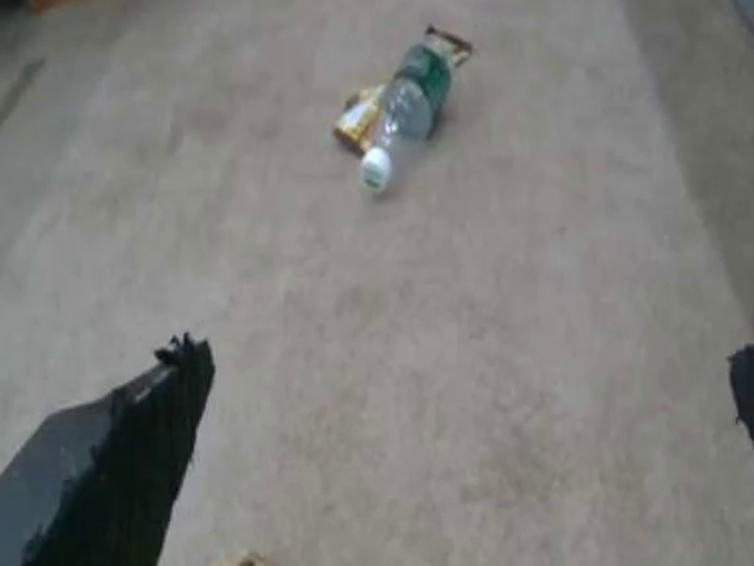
Find the depth of the small bottle near (x=415, y=97).
A) 106.7 cm
B) 45.0 cm
C) 29.2 cm
D) 69.3 cm
D
will need to grip the small bottle near (x=415, y=97), how wide is it
A) 6.0 cm
B) 8.9 cm
C) 13.1 cm
A
